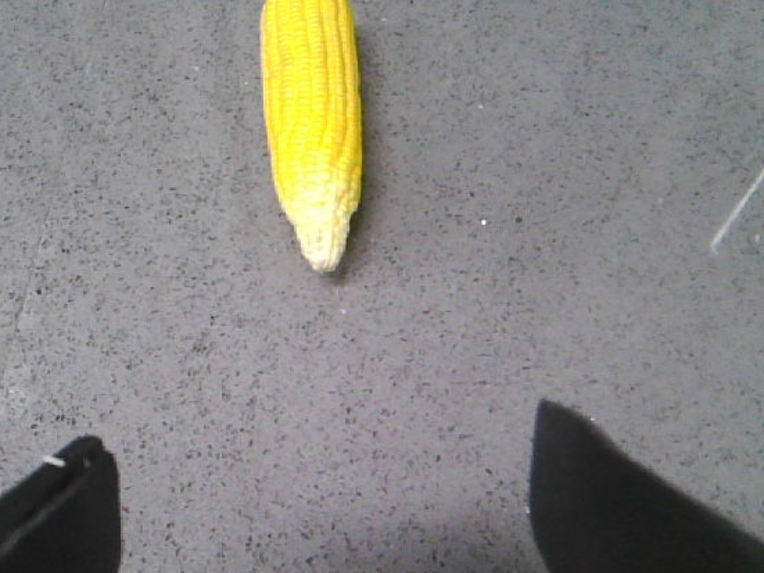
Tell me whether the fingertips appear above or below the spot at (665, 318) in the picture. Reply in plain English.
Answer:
In the picture, the fingertips are below the spot at (665, 318).
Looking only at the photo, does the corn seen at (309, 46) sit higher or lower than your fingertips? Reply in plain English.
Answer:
In the photo, the corn seen at (309, 46) appears higher than the fingertips.
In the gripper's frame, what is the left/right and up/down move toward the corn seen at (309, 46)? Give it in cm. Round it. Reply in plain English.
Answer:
Along its own axes, the gripper should go toward the corn seen at (309, 46) by 1 cm left and 7 cm up.
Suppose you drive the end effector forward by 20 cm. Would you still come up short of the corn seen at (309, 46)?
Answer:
yes
